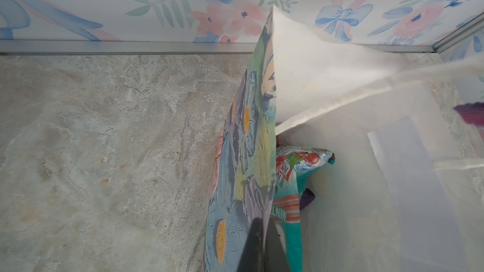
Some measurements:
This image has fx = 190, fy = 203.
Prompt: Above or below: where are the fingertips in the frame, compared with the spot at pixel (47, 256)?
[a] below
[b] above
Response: [b] above

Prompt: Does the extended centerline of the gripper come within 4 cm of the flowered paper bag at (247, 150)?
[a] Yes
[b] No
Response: [a] Yes

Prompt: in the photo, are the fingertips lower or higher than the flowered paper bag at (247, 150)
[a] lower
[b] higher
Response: [a] lower

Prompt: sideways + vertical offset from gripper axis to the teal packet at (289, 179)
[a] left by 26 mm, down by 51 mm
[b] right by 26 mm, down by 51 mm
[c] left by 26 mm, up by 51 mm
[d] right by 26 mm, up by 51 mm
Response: [b] right by 26 mm, down by 51 mm

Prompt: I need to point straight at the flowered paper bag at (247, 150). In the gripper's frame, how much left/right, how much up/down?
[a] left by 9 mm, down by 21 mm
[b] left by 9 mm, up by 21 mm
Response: [b] left by 9 mm, up by 21 mm

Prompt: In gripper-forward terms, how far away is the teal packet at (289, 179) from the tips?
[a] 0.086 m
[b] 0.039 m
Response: [a] 0.086 m

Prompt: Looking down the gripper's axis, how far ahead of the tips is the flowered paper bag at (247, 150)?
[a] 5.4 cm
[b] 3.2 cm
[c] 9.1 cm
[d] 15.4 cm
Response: [b] 3.2 cm

